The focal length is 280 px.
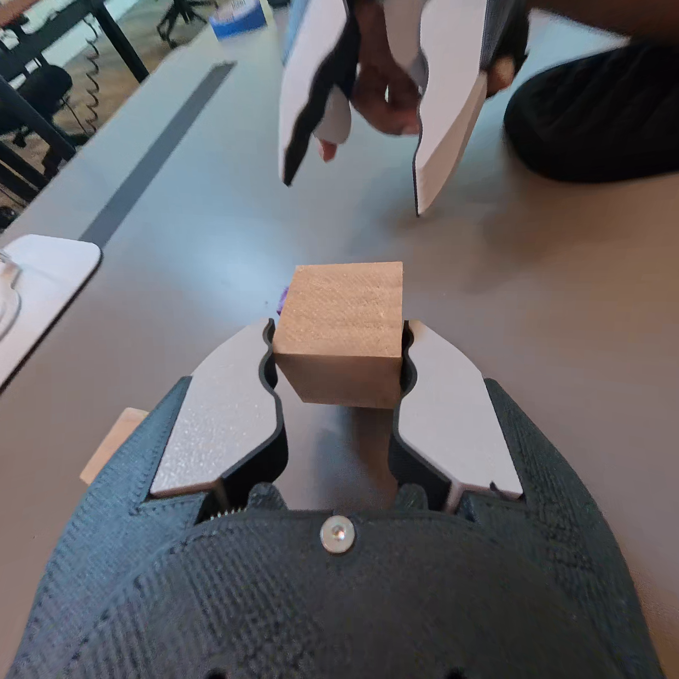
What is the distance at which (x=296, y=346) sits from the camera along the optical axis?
0.362ft

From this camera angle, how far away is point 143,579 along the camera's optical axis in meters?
0.044

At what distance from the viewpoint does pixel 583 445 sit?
0.136 metres

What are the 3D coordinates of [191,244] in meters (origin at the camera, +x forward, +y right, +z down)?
(0.268, -0.139, -0.089)

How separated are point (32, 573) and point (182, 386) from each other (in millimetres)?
200

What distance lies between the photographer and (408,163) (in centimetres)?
25.0

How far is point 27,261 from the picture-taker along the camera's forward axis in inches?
12.29

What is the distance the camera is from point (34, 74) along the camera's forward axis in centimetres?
154.9

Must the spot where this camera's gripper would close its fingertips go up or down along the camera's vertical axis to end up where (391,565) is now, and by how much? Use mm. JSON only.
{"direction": "down", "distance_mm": 45}

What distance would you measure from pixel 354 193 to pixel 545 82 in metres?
0.167

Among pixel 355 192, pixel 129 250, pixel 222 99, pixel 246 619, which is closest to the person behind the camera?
pixel 246 619

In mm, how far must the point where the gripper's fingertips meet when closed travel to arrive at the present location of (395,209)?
136

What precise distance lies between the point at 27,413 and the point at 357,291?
0.282 m

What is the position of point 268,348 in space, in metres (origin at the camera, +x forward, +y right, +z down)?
(0.104, -0.026, 0.003)

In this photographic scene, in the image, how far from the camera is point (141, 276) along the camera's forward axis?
26.5 centimetres

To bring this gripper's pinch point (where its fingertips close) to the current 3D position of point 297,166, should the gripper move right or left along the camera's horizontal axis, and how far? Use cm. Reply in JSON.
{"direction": "left", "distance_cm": 2.5}

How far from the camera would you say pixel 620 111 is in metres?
0.192

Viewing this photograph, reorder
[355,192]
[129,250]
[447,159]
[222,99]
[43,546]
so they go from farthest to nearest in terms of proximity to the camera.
1. [222,99]
2. [129,250]
3. [355,192]
4. [43,546]
5. [447,159]

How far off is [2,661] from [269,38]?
0.706m

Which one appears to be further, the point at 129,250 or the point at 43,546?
the point at 129,250

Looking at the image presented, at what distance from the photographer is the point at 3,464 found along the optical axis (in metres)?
0.207

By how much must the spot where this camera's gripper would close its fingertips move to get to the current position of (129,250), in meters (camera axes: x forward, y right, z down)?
(0.142, -0.210, -0.081)

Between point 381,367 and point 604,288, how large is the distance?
155 millimetres

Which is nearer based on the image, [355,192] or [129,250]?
[355,192]

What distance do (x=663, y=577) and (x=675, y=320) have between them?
0.121 meters

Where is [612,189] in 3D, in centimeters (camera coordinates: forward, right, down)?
(19.2, 18.4, -10.1)

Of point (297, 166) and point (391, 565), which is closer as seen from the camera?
point (391, 565)
